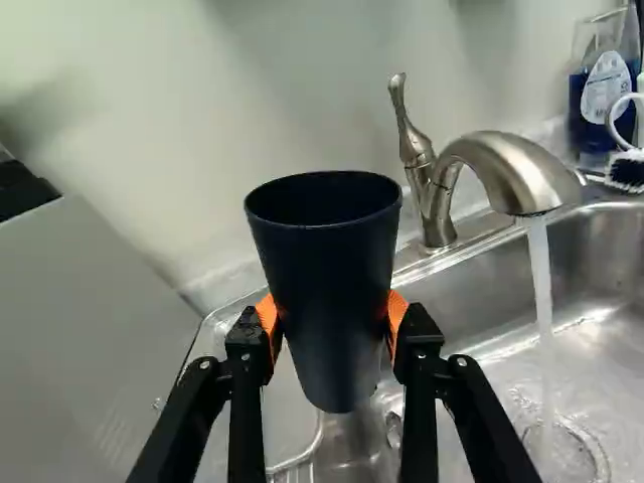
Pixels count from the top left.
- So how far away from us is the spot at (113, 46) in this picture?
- About 12.7 inches
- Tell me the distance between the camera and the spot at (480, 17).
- About 14.2 inches
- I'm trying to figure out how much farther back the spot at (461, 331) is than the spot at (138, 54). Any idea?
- About 4.1 inches
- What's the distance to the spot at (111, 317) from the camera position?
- About 12.7 inches
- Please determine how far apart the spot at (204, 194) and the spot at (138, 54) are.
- About 8.3 inches
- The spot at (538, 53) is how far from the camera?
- About 15.3 inches
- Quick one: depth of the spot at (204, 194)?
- About 16.9 inches
